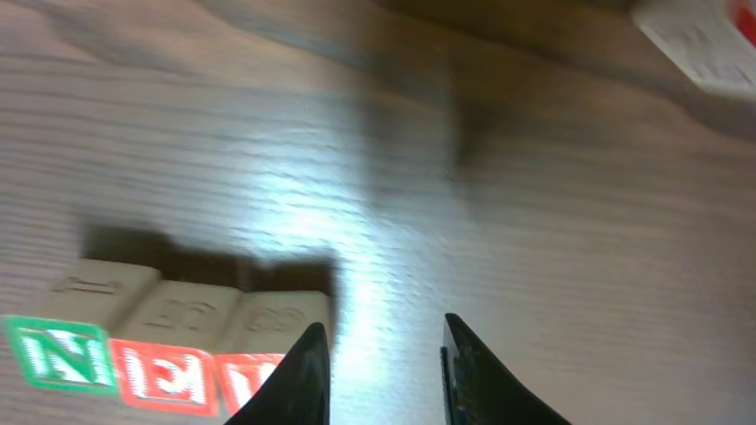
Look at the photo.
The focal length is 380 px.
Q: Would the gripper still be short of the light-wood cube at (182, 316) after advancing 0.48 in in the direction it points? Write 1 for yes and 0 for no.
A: 1
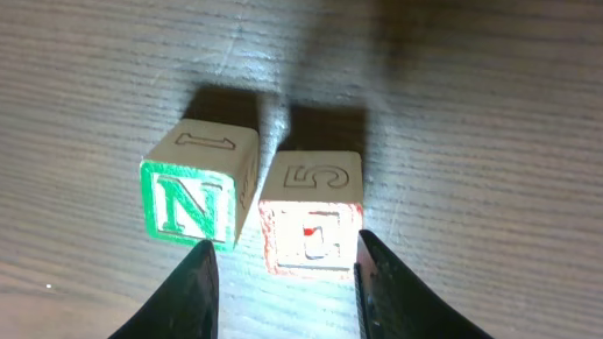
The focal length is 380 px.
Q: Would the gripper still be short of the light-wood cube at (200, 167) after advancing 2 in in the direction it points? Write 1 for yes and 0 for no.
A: 0
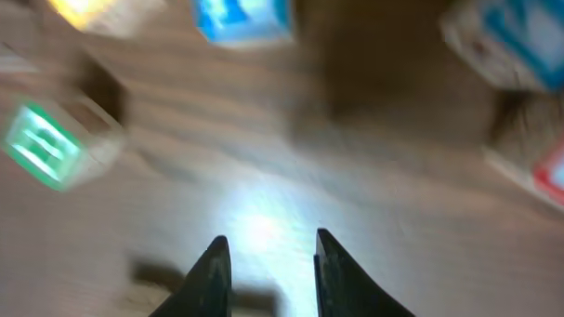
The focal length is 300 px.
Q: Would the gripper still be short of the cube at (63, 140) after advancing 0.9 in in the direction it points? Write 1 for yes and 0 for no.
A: 1
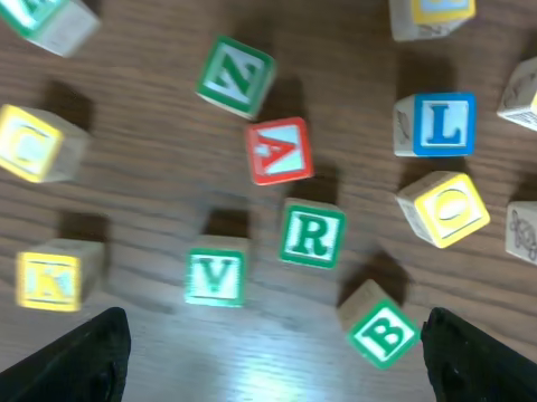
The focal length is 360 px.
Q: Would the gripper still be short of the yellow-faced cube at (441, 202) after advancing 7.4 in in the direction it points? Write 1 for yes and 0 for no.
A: 0
